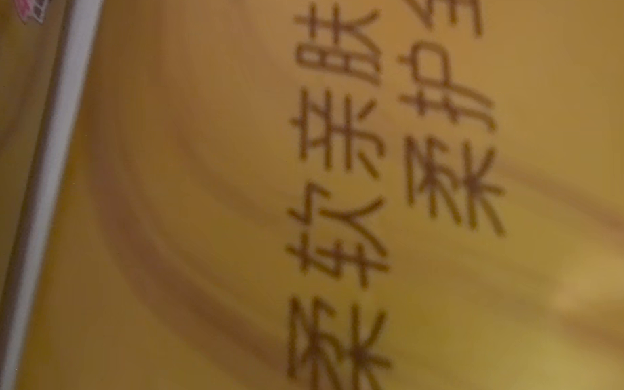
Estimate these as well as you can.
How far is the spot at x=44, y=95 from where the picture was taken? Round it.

approx. 0.14 m

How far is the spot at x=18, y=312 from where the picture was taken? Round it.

approx. 0.13 m

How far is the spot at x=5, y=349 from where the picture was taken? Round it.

approx. 0.12 m

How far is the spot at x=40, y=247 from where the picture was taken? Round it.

approx. 0.13 m

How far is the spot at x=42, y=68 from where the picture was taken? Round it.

approx. 0.14 m

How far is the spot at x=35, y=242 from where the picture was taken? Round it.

approx. 0.13 m

